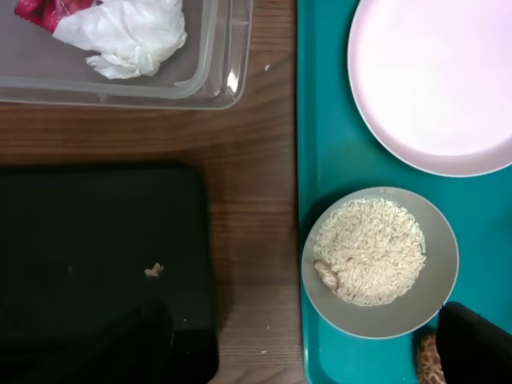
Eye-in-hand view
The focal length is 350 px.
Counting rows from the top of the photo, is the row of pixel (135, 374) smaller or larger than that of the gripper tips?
Larger.
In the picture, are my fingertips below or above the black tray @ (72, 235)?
Below.
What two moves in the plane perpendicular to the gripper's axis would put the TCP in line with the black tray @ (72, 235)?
Left 19.8 cm and down 8.8 cm.
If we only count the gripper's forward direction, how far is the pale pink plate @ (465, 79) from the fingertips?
Approximately 23.1 cm.
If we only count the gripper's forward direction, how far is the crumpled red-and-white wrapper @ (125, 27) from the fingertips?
Approximately 18.9 cm.
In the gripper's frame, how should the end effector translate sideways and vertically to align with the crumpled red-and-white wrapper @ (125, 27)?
Left 12.3 cm and up 7.1 cm.
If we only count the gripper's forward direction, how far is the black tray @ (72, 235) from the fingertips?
Approximately 17.5 cm.
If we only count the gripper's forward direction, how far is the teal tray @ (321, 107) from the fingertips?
Approximately 22.1 cm.
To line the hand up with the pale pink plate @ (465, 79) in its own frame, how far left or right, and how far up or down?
Right 13.4 cm and up 3.1 cm.
